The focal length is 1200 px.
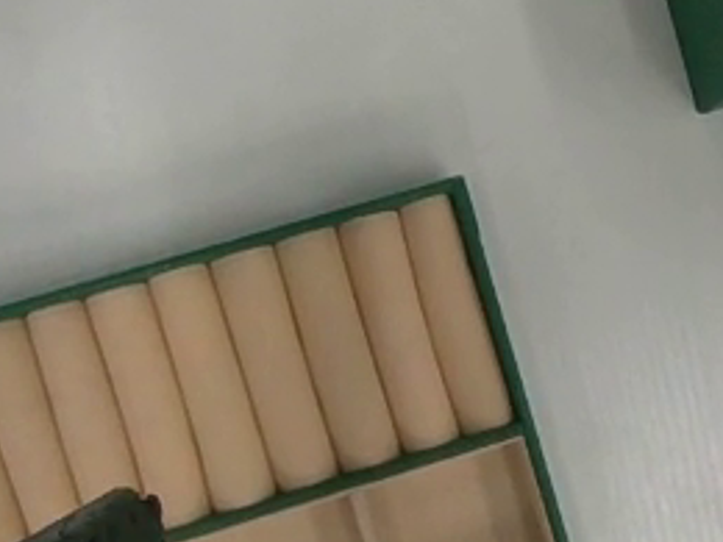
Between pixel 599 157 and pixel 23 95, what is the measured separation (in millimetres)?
154

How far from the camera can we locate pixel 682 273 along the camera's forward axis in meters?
0.330

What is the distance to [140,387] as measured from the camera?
31.0 cm

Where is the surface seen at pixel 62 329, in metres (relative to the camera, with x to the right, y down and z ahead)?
(-0.073, 0.015, 0.311)

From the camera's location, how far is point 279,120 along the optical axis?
33.3 cm

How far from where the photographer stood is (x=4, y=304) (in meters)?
0.332

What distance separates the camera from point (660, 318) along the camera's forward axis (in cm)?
33.0

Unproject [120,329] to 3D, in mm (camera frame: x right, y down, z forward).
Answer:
(-59, 15, 311)

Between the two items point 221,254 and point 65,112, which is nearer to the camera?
point 221,254

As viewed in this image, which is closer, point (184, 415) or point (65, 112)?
point (184, 415)

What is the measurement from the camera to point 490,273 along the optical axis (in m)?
0.307

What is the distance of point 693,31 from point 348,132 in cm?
9.6

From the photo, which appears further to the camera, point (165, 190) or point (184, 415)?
point (165, 190)

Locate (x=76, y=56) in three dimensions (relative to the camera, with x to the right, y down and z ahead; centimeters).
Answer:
(-7.3, -5.6, 33.4)

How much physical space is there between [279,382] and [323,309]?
22mm

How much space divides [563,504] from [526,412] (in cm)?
3.6

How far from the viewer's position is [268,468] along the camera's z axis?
31.2 cm

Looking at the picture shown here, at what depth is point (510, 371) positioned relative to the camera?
1.006 ft

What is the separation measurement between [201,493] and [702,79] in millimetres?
172

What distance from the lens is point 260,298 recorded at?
31.2 cm

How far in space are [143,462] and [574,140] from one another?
5.65 inches
